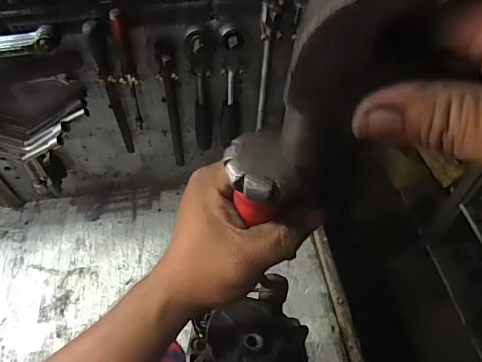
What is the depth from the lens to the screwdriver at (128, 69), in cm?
59.7
